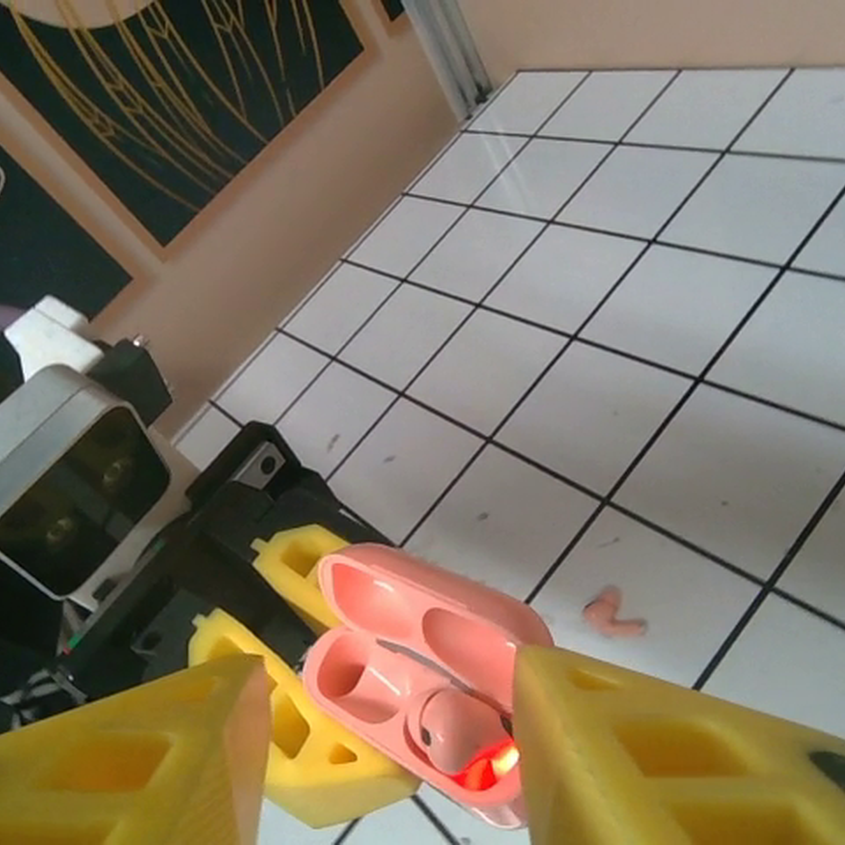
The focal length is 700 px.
Input: A bar sliding in from the right side of the image would reach which one last, the earbud at x=453, y=726 or the tile at x=738, y=470?
Output: The earbud
Input: If y counts upward from the bottom of the image, does max(y of the tile at x=738, y=470, y of the earbud at x=453, y=726) equal the y of the tile at x=738, y=470?
Output: Yes
